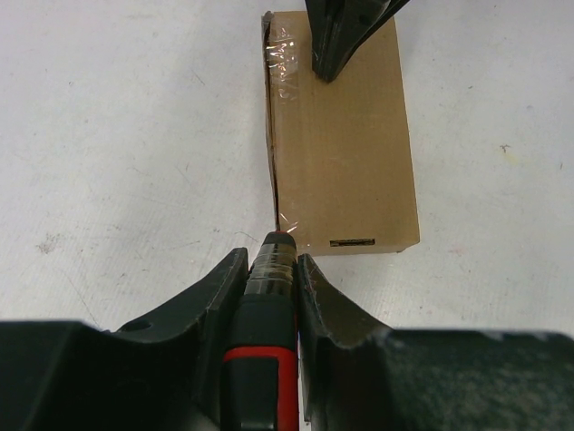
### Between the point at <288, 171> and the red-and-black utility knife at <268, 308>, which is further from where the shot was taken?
The point at <288, 171> lies farther out.

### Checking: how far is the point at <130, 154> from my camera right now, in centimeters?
I'd say 30 centimeters.

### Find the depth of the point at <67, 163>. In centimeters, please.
Close to 29 centimeters.

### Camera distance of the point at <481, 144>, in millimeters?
304 millimeters, roughly.

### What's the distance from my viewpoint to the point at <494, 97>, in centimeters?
31 centimeters or so.

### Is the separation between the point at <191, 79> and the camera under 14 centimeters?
no

